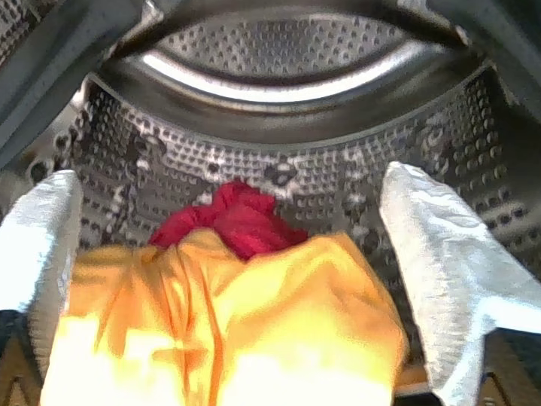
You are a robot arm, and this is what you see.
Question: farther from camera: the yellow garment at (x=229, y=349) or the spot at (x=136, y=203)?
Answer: The spot at (x=136, y=203), it's more distant.

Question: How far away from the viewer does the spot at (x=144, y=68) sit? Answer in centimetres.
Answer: 58.9 centimetres or so.

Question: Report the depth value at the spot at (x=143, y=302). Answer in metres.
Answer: Maybe 0.270 metres.

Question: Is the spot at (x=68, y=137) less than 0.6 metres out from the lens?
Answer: Yep

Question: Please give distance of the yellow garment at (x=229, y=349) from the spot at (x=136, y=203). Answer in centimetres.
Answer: Close to 26.9 centimetres.

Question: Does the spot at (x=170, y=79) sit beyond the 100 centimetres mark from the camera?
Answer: Nope

